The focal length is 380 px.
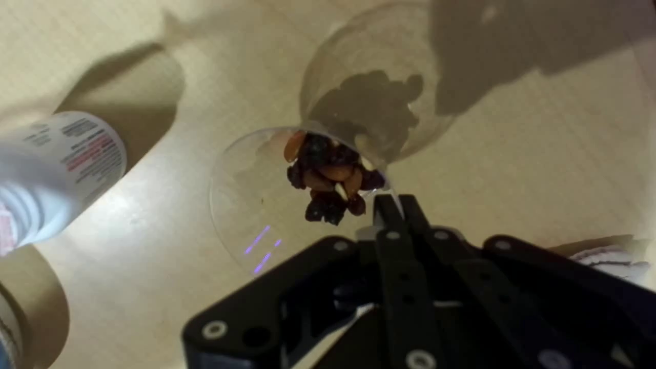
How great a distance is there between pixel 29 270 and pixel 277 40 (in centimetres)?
22.9

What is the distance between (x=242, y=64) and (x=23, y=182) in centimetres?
11.9

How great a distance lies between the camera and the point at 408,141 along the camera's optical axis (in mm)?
242

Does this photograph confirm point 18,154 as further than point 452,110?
No

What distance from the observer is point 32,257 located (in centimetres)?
25.4

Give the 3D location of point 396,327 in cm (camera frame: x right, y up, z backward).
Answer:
(1.4, -2.9, -7.7)

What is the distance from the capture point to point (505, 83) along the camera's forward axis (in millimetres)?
232

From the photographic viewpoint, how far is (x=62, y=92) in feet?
0.707

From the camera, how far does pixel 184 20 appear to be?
0.675ft

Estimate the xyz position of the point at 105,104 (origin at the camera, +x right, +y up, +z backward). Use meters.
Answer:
(-0.131, 0.047, -0.220)

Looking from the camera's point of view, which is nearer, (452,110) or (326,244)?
(326,244)

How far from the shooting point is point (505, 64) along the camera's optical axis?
227mm

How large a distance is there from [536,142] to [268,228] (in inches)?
7.39

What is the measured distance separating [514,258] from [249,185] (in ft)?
0.560

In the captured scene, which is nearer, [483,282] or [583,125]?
[483,282]

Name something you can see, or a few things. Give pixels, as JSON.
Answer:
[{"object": "clear cup", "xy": [248, 200]}]

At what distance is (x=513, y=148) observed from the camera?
0.816 feet

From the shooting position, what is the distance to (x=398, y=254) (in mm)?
116
